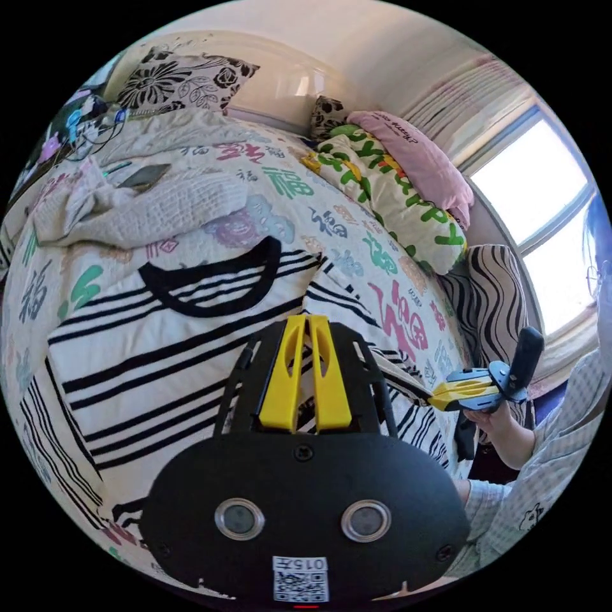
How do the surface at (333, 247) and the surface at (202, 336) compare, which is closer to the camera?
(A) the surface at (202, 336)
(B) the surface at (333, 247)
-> (A)
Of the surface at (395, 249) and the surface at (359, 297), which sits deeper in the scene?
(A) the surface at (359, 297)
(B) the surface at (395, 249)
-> (B)
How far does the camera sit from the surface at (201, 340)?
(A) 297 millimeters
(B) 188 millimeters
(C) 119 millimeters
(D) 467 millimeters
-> (B)
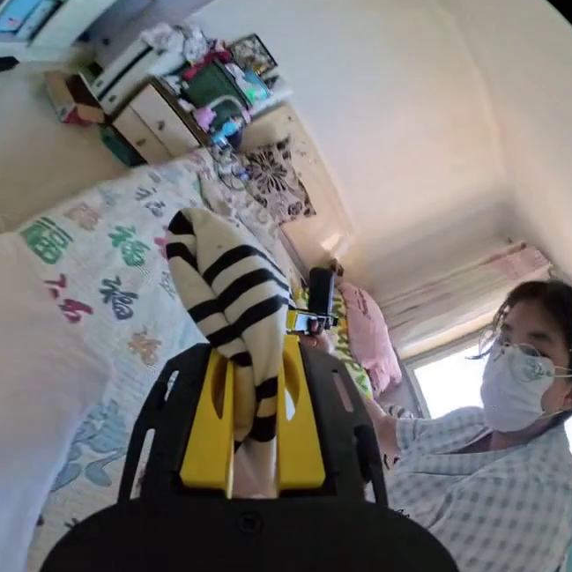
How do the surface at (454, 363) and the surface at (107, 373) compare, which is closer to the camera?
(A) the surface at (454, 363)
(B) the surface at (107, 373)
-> (B)
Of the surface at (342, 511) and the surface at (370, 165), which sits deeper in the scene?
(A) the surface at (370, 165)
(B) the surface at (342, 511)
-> (A)
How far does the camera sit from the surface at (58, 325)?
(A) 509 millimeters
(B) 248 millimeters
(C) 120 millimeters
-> (B)
